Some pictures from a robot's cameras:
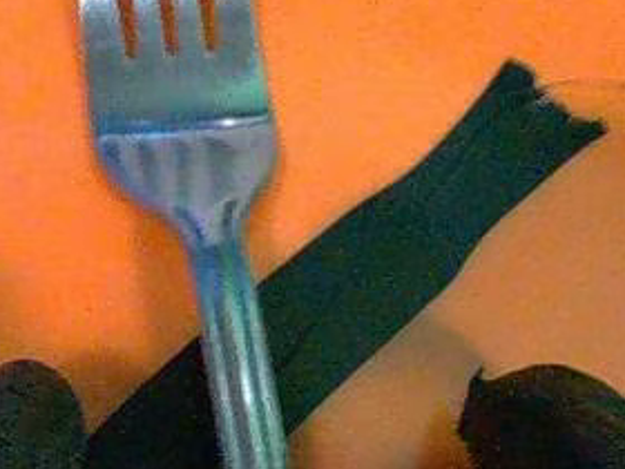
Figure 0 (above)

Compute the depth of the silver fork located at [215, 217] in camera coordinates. 111 millimeters
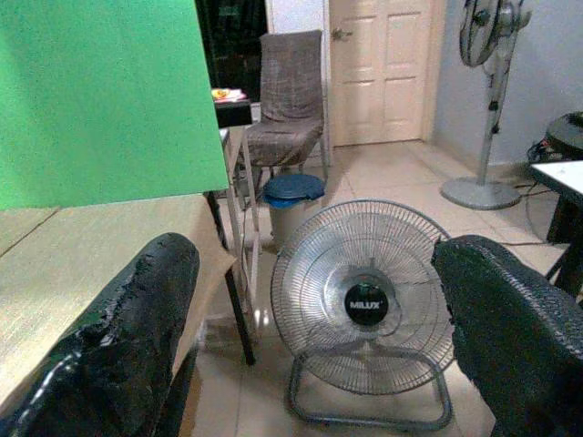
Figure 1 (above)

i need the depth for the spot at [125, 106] 475 millimeters
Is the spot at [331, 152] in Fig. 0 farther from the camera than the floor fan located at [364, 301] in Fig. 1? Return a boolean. false
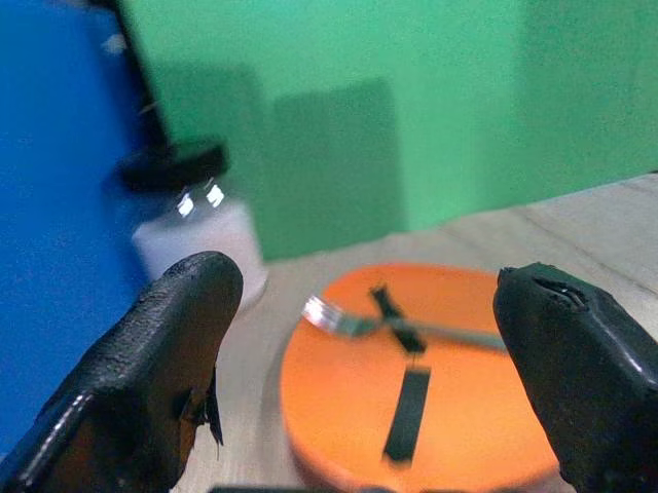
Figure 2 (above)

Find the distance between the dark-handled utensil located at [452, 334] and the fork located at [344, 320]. 85 millimeters
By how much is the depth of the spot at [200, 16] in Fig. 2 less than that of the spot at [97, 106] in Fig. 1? 97 millimeters
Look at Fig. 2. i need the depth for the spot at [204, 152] 346 millimeters
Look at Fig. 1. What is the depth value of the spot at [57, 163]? 511 millimeters
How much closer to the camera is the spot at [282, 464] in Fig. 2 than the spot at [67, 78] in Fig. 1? 219 millimeters
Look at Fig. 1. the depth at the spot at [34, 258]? 431 millimeters
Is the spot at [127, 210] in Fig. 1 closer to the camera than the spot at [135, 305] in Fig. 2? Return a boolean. false
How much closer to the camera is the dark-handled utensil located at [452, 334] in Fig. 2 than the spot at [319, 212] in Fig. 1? 483 millimeters
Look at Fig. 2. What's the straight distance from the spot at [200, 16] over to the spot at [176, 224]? 193 millimeters
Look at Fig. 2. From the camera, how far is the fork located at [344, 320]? 339 millimeters
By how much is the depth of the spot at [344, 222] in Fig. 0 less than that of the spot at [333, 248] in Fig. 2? 370 millimeters
